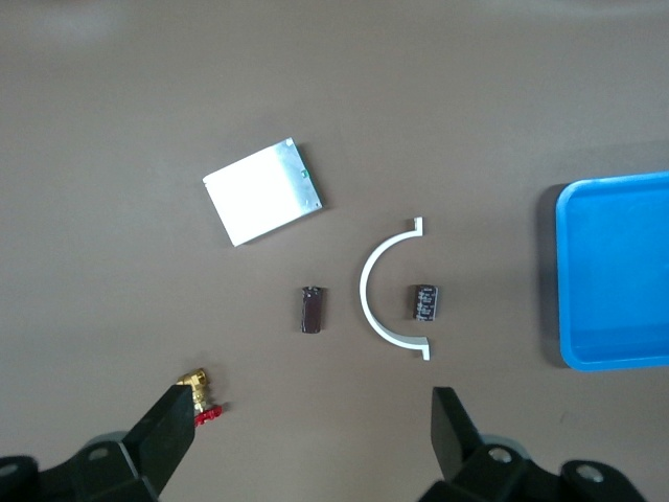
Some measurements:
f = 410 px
Distance from the fingertips to the white curved bracket: 423 millimetres.
The gap between the jaw tips and the brown electrolytic capacitor at pixel x=312, y=295 is about 398 millimetres.
